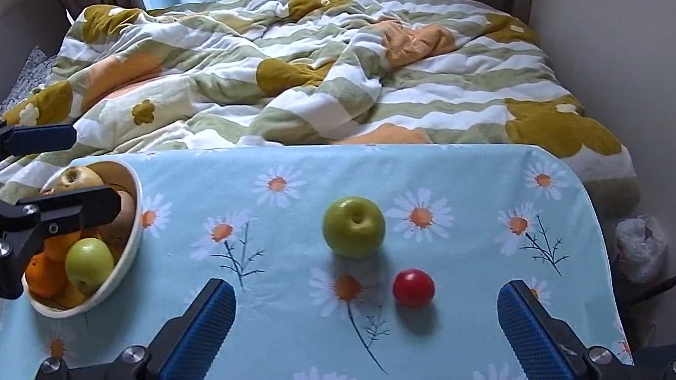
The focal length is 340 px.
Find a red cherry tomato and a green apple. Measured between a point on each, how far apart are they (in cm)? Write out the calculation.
Red cherry tomato: at (412, 286), depth ≈ 24.9 cm
Green apple: at (352, 222), depth ≈ 26.0 cm
Difference across the image ≈ 6.7 cm
Depth difference = 26.0 - 24.9 = 1.1 cm
Total distance = √(difference across the image² + depth difference²) = √(6.7² + 1.1²) = 6.8 cm
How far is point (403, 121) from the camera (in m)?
0.636
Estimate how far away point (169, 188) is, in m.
0.336
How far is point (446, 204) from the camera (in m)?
0.322
